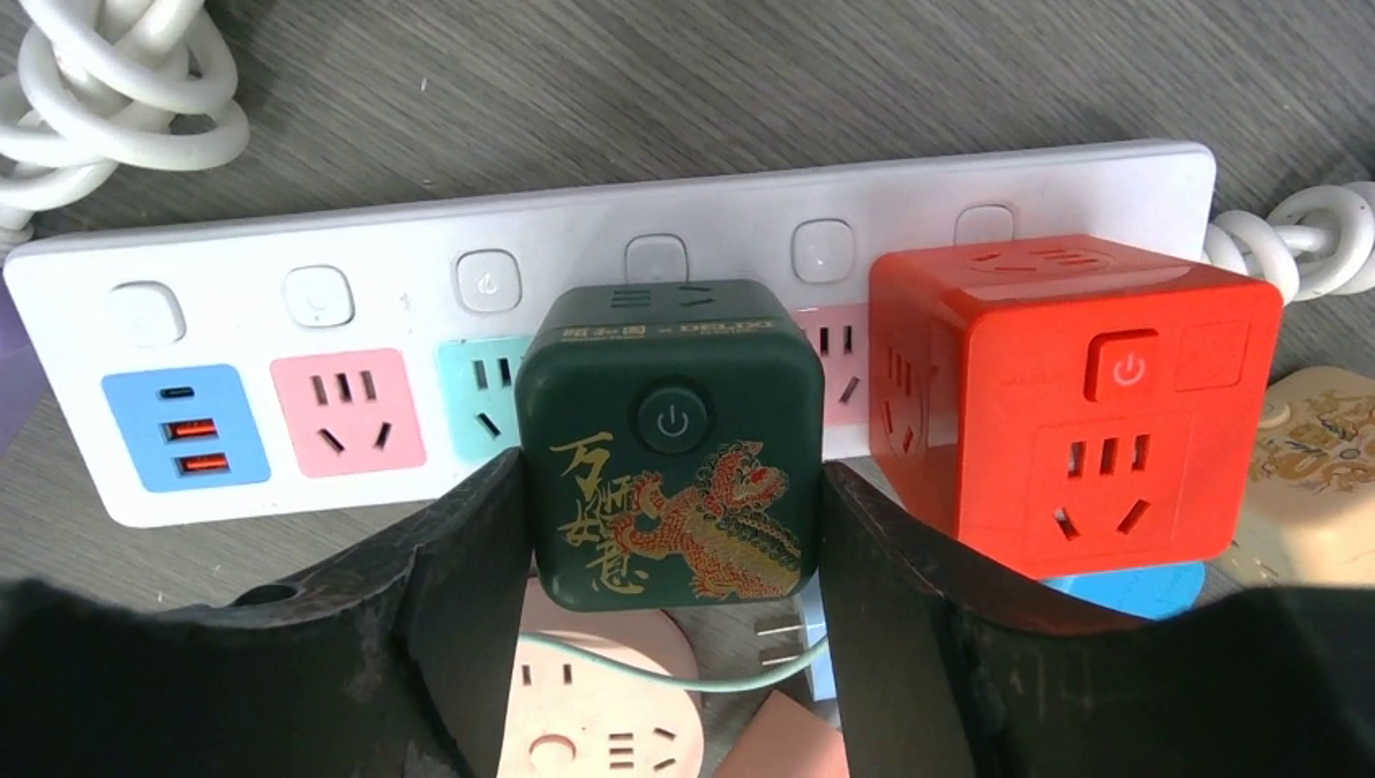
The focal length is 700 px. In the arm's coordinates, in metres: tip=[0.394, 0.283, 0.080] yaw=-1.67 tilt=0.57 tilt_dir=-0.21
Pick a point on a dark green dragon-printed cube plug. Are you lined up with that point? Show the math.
Dark green dragon-printed cube plug: pixel (670, 371)
Going straight down, the gripper lands at: (676, 470)
Offset right in the image ≈ -0.002 m
Offset up in the image ≈ 0.028 m
Image right, in the arm's axes = (cos(yaw), sin(yaw)) = (cos(-1.67), sin(-1.67)) = (-0.099, -0.995)
Image up, in the arm's axes = (-sin(yaw), cos(yaw)) = (0.995, -0.099)
Move = offset right * image right + offset up * image up = -0.002 * (-0.099, -0.995) + 0.028 * (0.995, -0.099) = (0.028, -0.001) m
Goal = tip + move = (0.394, 0.283) + (0.028, -0.001) = (0.422, 0.282) m
Distance to move = sqrt(0.028^2 + (-0.001)^2) = 0.028 m
Lined up (within 0.02 m)? 0.028 >= 0.02, so no
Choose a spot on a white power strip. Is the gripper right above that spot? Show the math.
White power strip: pixel (432, 276)
Going straight down, the gripper lands at: (676, 470)
Offset right in the image ≈ -0.058 m
Offset up in the image ≈ 0.035 m
Image right, in the arm's axes = (cos(yaw), sin(yaw)) = (cos(-1.67), sin(-1.67)) = (-0.099, -0.995)
Image up, in the arm's axes = (-sin(yaw), cos(yaw)) = (0.995, -0.099)
Move = offset right * image right + offset up * image up = -0.058 * (-0.099, -0.995) + 0.035 * (0.995, -0.099) = (0.041, 0.054) m
Goal = tip + move = (0.394, 0.283) + (0.041, 0.054) = (0.435, 0.337) m
Distance to move = sqrt(0.041^2 + 0.054^2) = 0.068 m
Lined up (within 0.02 m)? 0.068 >= 0.02, so no
